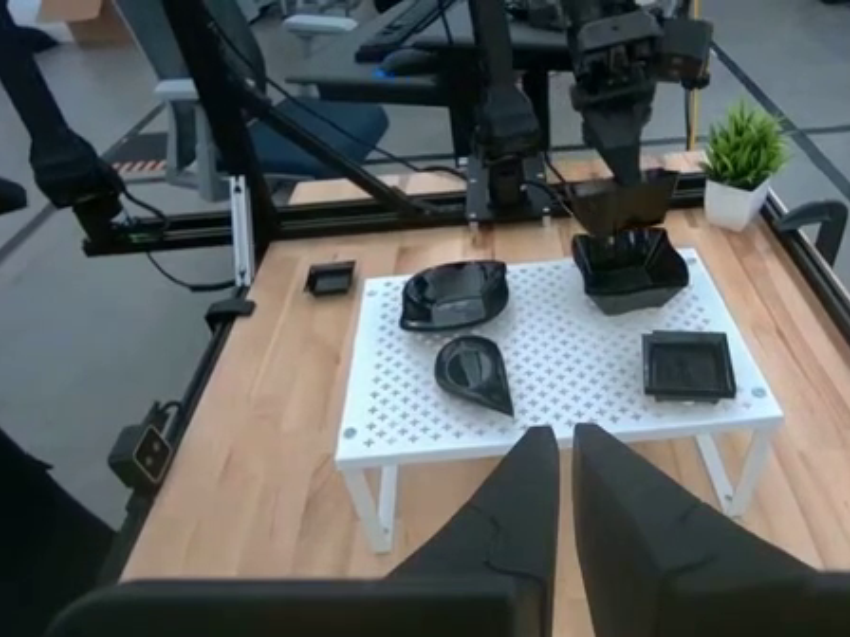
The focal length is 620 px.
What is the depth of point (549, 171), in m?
0.97
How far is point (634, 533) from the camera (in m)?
0.07
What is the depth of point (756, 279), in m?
0.77
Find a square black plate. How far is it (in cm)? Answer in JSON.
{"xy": [687, 357], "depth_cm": 45.9}
